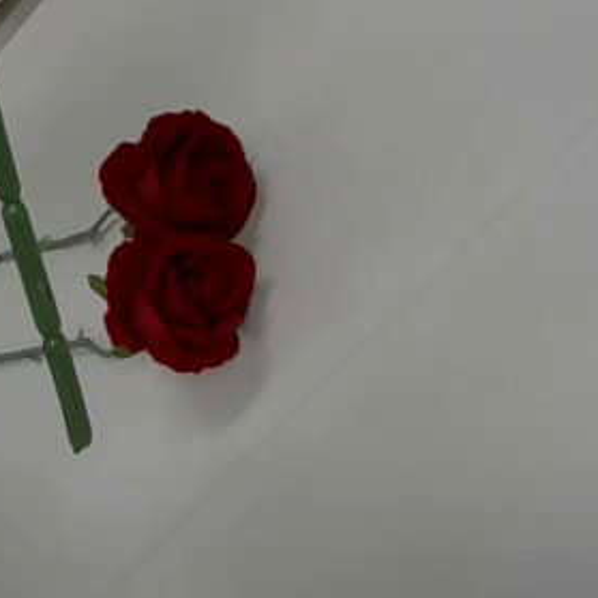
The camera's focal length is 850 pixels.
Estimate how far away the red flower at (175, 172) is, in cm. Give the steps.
Actual size ≈ 9.3 cm
Endpoints: (104, 166), (254, 179)
Apparent size = sqrt((254 - 104)^2 + (179 - 166)^2) = 151 px
Depth = focal length * actual size / apparent size = 850 * 9.3 / 151 = 52.4 cm
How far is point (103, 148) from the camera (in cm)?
63.7
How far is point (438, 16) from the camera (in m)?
0.490
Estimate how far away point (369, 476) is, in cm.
43.6
